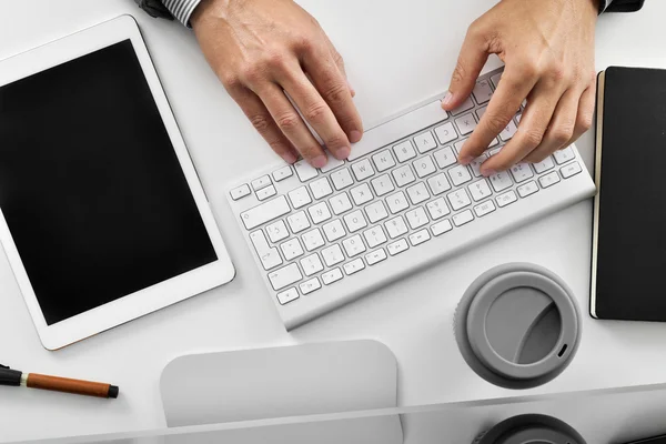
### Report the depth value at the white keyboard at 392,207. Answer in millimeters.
881 mm

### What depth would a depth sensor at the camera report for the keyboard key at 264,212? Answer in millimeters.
879 mm

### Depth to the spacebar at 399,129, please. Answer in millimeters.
890 mm

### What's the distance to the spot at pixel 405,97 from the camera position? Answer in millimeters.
913 mm

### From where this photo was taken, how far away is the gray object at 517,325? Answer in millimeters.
802 mm

